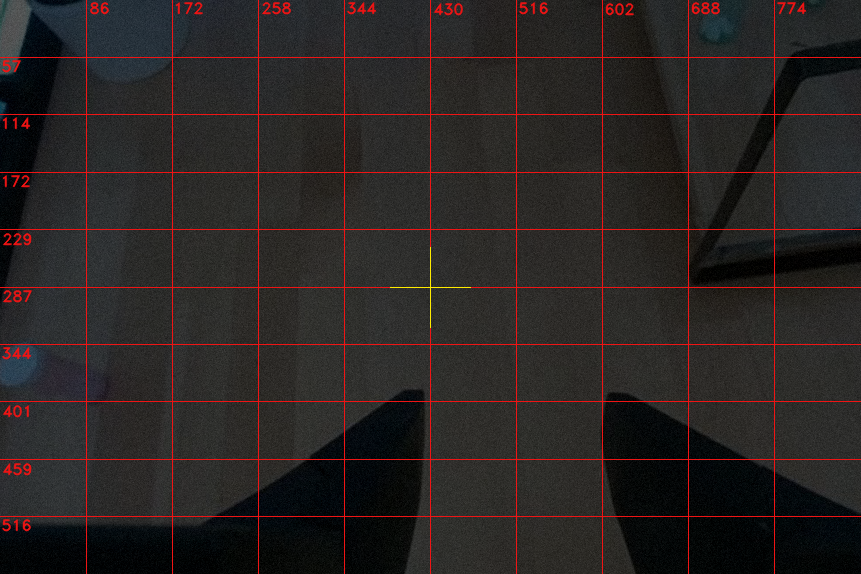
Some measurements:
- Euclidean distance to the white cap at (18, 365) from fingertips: 356 mm
